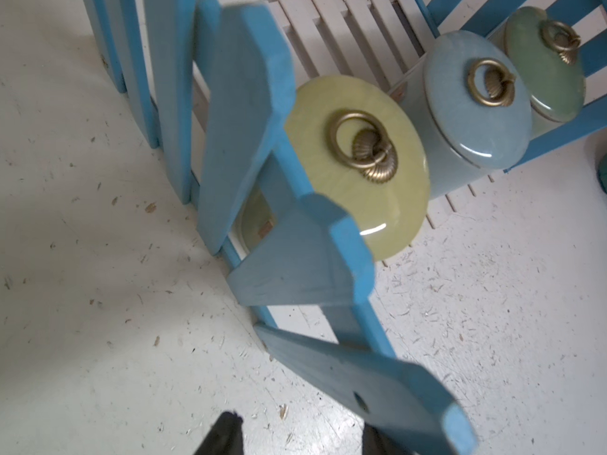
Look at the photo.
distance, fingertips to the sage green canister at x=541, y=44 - 25.5 centimetres
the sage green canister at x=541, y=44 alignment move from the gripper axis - 15.3 centimetres to the right, then 10.7 centimetres up
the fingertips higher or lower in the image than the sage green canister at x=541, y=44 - lower
